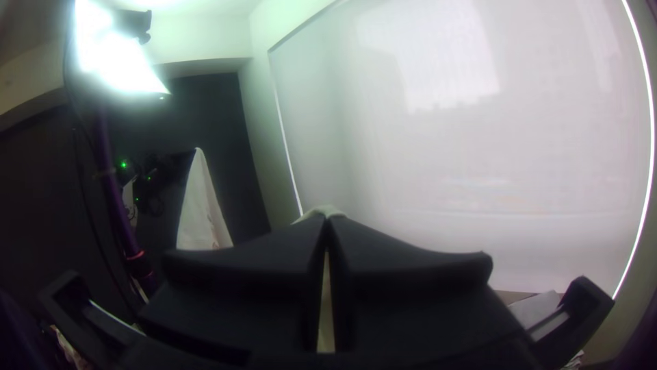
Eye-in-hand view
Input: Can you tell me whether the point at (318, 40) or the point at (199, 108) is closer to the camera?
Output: point at (318, 40)
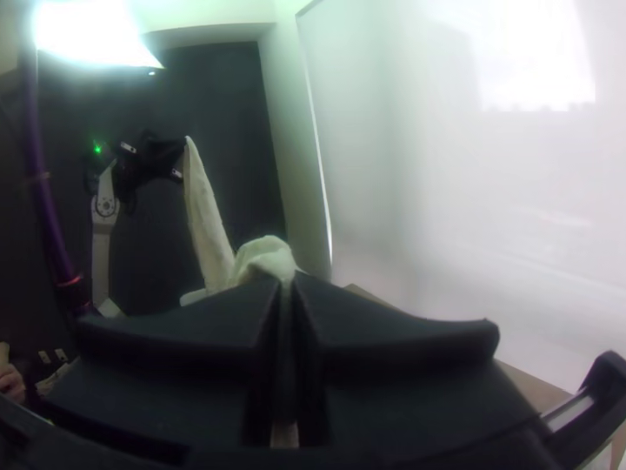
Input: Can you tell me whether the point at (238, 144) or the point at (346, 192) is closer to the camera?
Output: point at (346, 192)
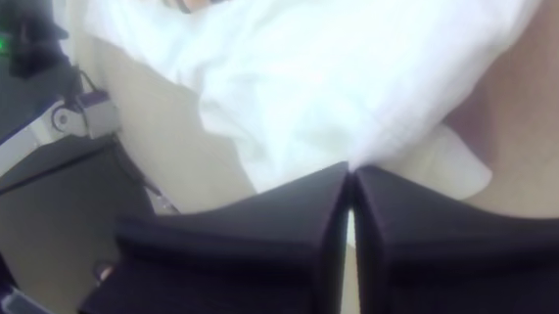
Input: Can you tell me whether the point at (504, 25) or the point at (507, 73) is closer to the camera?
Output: point at (504, 25)
